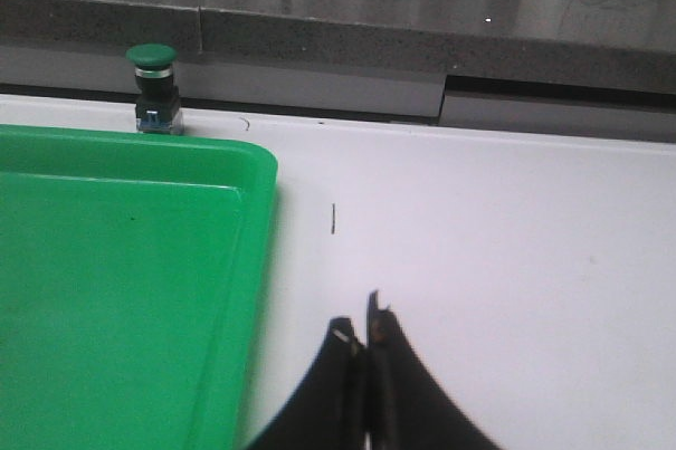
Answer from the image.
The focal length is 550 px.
To line up with the green tray near (x=113, y=288), the gripper must shift left.
Depth-wise, along the approach, the green tray near (x=113, y=288) lies in front of the fingers by 0.18 m.
